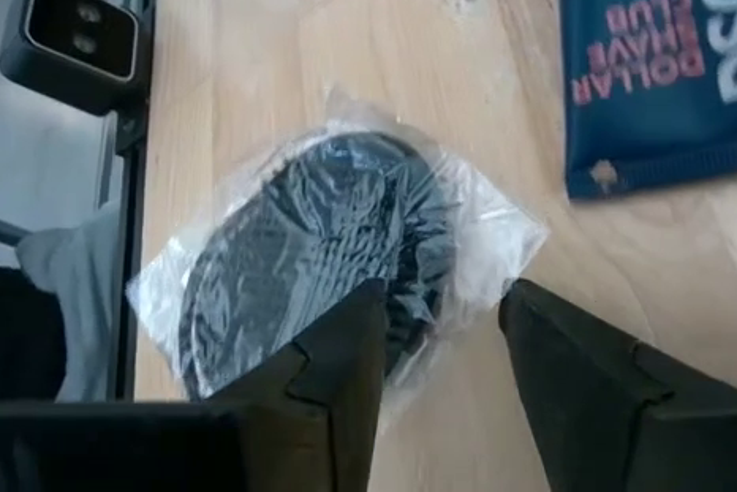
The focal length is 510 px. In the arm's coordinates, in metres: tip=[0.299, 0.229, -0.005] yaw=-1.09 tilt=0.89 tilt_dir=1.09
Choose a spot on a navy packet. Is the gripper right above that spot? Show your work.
Navy packet: pixel (699, 103)
Where the gripper would land: (452, 298)
Gap right in the image ≈ 0.053 m
Gap up in the image ≈ 0.028 m
Image right, in the arm's axes = (cos(yaw), sin(yaw)) = (cos(-1.09), sin(-1.09)) = (0.462, -0.887)
Image up, in the arm's axes = (-sin(yaw), cos(yaw)) = (0.887, 0.462)
Move = gap right · image right + gap up · image up = 0.053 · (0.462, -0.887) + 0.028 · (0.887, 0.462) = (0.049, -0.034) m
New position = tip + move = (0.299, 0.229) + (0.049, -0.034) = (0.348, 0.195) m
Distance to move = √(0.049² + (-0.034)²) = 0.060 m
Lined up (within 0.02 m)? 0.060 ≥ 0.02, so no
